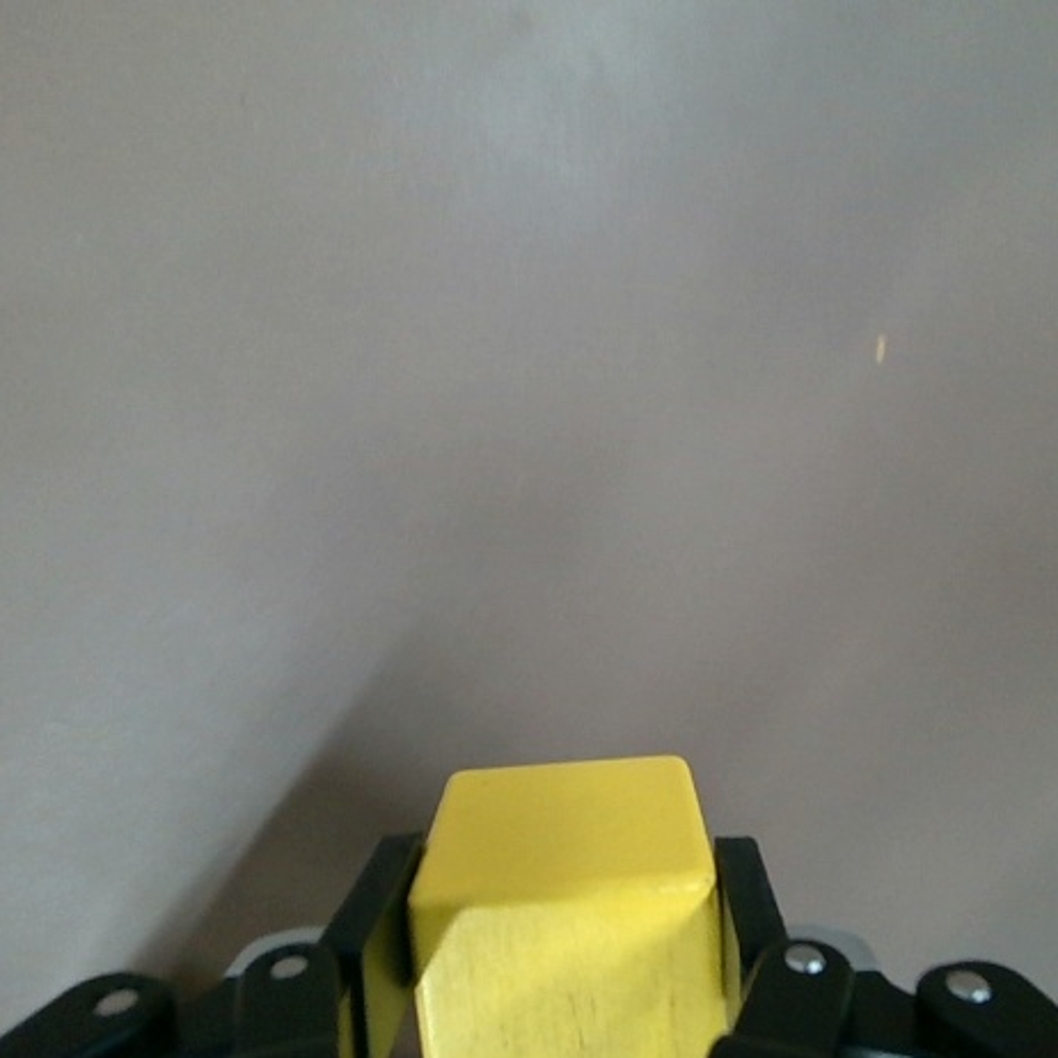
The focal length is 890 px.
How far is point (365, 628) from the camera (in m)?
0.391
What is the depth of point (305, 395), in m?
0.361
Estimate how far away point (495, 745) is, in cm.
41.5
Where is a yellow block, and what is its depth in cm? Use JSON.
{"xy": [562, 903], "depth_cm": 12.8}
